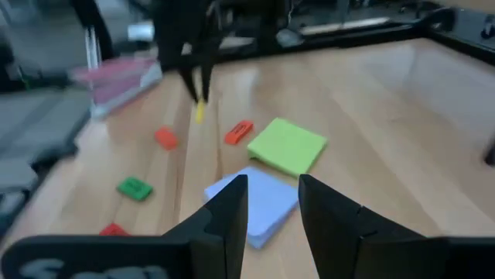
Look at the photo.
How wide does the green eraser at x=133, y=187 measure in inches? roughly 0.9 inches
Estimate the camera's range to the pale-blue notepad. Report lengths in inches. Its depth is about 10.0 inches.
